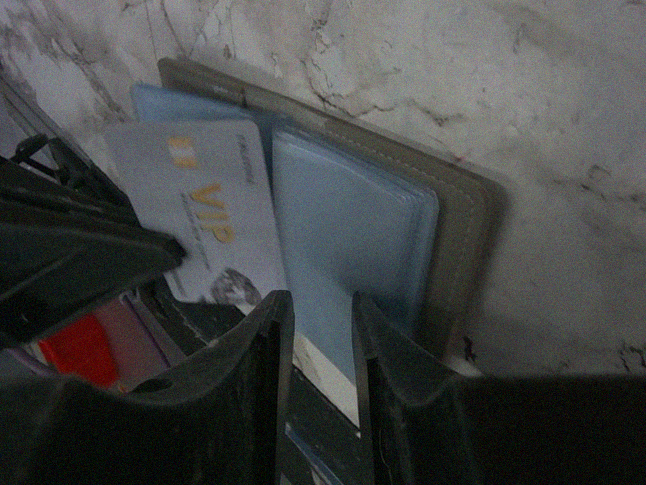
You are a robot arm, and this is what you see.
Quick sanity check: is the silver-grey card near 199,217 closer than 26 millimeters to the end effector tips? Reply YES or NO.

NO

